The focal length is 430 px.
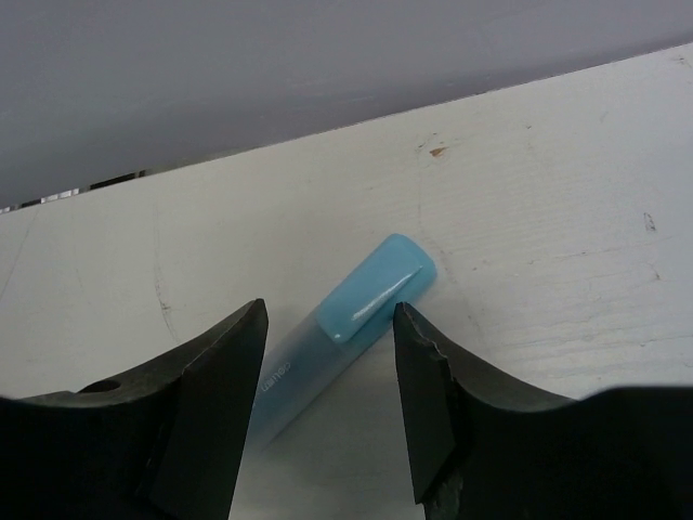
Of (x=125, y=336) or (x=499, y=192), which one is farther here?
(x=125, y=336)

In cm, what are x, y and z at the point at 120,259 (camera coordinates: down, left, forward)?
(-0.3, 10.5, 19.6)

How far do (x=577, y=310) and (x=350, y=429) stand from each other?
92mm

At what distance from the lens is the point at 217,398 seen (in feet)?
0.305

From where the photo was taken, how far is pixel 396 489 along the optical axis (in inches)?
5.80

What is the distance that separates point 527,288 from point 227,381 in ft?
0.359

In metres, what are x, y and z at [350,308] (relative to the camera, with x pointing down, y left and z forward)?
(0.015, -0.001, 0.153)

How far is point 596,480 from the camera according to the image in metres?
0.037

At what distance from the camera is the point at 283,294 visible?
0.174 metres

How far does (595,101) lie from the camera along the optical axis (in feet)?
0.539

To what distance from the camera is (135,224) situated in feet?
0.651

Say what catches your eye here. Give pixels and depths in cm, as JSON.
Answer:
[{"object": "blue highlighter", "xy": [344, 330], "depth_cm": 15.0}]

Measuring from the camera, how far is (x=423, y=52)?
165mm

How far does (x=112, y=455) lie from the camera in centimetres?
5.3

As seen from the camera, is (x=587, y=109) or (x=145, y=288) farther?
(x=145, y=288)

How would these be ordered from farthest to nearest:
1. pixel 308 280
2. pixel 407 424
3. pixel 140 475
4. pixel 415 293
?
pixel 308 280 → pixel 415 293 → pixel 407 424 → pixel 140 475

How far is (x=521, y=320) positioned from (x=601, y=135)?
78 millimetres

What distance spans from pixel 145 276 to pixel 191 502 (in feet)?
0.437
